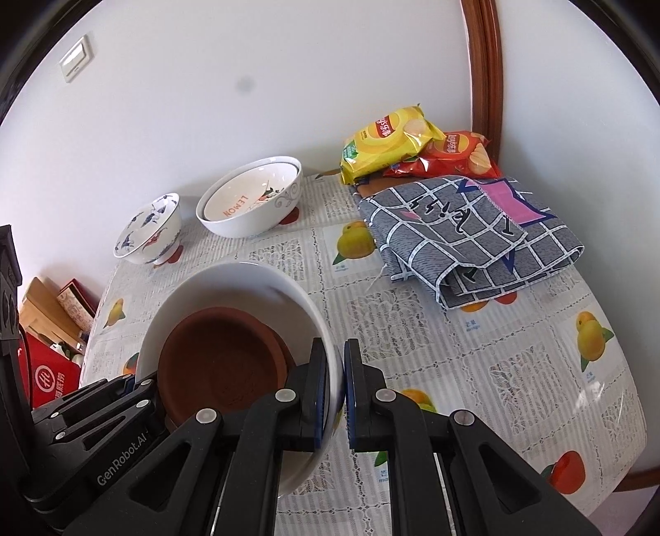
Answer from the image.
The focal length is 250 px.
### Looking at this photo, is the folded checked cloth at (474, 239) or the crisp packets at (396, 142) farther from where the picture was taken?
crisp packets

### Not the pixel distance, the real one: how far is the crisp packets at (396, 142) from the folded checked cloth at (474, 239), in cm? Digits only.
19.5

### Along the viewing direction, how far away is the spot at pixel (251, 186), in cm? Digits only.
45.7

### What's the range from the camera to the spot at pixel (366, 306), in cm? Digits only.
28.0

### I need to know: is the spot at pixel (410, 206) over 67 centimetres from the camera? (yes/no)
No.

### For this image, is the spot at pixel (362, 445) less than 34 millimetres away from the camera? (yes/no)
No.

